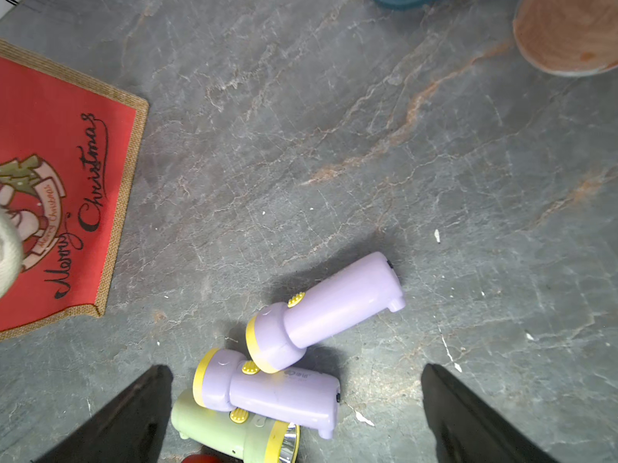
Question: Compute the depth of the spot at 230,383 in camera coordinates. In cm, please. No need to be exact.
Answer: The camera sees the spot at 230,383 at a depth of 21 cm.

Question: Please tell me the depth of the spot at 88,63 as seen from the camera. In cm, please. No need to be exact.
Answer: Relative to the camera, the spot at 88,63 sits at a depth of 31 cm.

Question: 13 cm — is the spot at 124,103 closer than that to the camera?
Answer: No

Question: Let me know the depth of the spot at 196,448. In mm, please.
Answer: The spot at 196,448 lies at roughly 275 mm from the camera.

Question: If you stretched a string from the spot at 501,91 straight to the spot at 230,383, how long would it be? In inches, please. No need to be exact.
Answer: The 3D distance between the spot at 501,91 and the spot at 230,383 comes to 11 in.

